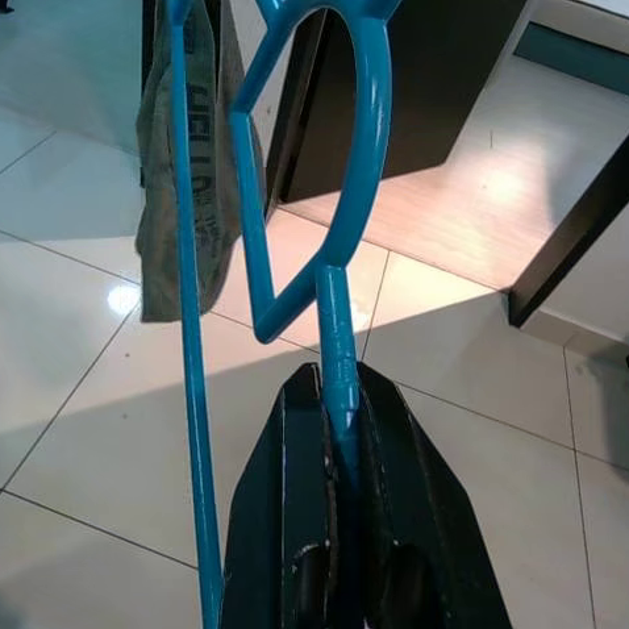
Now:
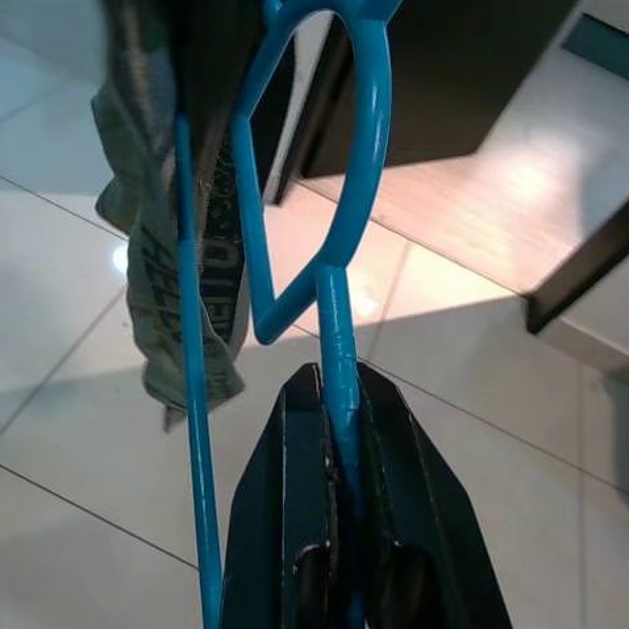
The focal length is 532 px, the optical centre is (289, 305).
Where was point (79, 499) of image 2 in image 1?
[99, 523]
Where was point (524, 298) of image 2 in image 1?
[504, 293]
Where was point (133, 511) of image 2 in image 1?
[151, 529]
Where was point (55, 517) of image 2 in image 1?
[78, 542]
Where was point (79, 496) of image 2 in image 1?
[99, 520]
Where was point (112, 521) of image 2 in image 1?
[132, 541]
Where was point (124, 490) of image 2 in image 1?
[140, 510]
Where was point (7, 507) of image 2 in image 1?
[31, 537]
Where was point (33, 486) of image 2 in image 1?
[54, 514]
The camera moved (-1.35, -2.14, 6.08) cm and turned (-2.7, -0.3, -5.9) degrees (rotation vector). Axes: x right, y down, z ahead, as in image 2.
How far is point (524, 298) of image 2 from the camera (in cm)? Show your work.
Same point in image 1: (504, 293)
Lens distortion: small
Corrected for the turn = (504, 293) rotated by (2.7, 0.3, 5.9) degrees = (509, 290)
Shift in x = 509 − 524 = -15 px
Pixels from centre = 509 − 289 = 220 px
Depth = (focal length × move right − pixels from centre × move ahead) / shift = (532 × (-1.35) − 220 × 6.08) / (-15) = (-718.2 − 1337.6) / (-15) = -2055.8 / (-15) = 137.1 cm
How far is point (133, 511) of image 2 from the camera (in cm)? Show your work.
Same point in image 1: (151, 529)
Lens distortion: small
Corrected for the turn = (151, 529) rotated by (2.7, 0.3, 5.9) degrees = (136, 485)
Shift in y = 485 − 511 = -26 px
Pixels from centre = 485 − 305 = 180 px
Depth = (focal length × move down − pixels from centre × move ahead) / shift = (532 × (-2.14) − 180 × 6.08) / (-26) = (-1138.48 − 1094.4) / (-26) = -2232.88 / (-26) = 85.9 cm
